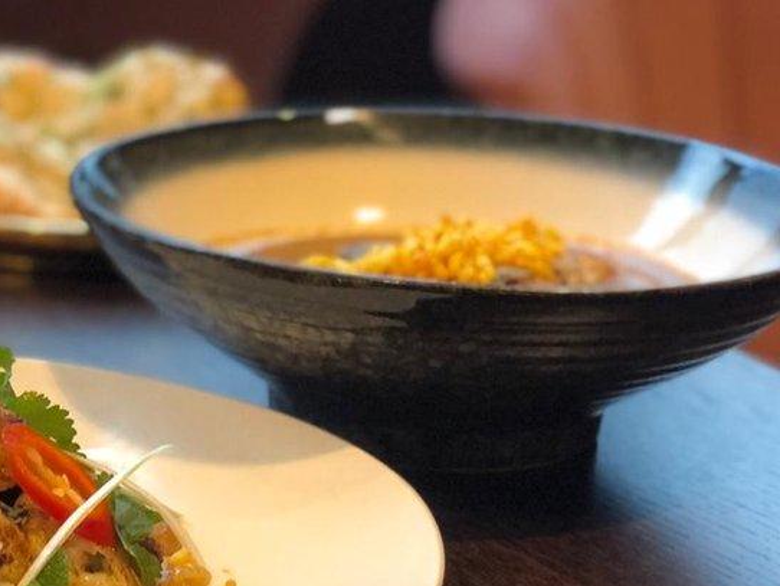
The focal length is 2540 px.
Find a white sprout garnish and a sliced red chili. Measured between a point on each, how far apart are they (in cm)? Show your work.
White sprout garnish: pixel (53, 549), depth ~ 64.0 cm
Sliced red chili: pixel (55, 481), depth ~ 66.0 cm
Difference across the image ~ 1.6 cm
Depth difference = 66.0 - 64.0 = 2.0 cm
Distance = sqrt(difference across the image**2 + depth difference**2) = sqrt(1.6**2 + 2.0**2) = 2.6 cm
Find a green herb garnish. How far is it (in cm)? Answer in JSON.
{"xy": [6, 396], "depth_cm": 69.1}
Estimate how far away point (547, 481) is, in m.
0.784
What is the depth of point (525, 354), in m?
0.717
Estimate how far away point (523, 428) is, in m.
0.773
